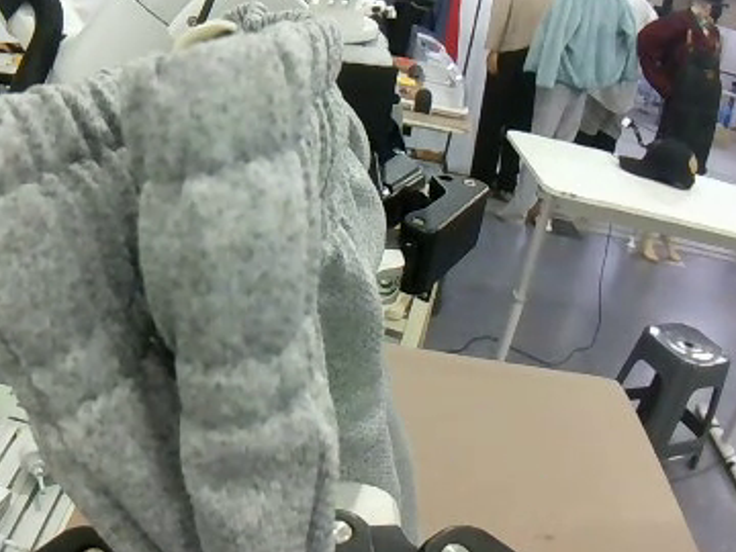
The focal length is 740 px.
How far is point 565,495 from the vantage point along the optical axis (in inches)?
28.31

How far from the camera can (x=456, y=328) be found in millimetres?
2938

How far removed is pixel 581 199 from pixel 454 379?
1.032 meters

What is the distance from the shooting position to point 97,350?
0.073 meters

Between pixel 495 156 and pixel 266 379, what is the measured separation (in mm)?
4457

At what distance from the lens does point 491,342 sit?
2883 millimetres

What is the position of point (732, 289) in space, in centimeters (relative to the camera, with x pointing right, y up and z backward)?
(211.9, -9.7, -393.7)

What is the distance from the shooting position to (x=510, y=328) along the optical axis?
2210 mm

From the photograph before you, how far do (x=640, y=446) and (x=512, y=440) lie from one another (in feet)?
0.553

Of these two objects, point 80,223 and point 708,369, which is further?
point 708,369

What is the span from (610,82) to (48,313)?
412.8cm

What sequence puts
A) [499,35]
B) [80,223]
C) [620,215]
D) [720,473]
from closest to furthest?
[80,223], [620,215], [720,473], [499,35]

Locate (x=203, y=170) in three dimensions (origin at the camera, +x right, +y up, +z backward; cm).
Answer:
(-1.5, 1.0, -6.7)

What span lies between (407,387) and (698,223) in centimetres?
128.7

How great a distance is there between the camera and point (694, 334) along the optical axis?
2.324 metres

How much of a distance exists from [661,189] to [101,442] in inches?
85.48

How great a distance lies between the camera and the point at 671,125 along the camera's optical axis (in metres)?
3.602

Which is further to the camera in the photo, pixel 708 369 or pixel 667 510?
pixel 708 369

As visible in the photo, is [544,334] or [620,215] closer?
[620,215]

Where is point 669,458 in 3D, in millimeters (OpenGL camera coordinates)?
(1007, -606, -2272)

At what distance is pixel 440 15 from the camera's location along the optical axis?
3931 millimetres

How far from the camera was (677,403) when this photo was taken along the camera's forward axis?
2144mm

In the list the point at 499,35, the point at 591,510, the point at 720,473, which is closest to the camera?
the point at 591,510
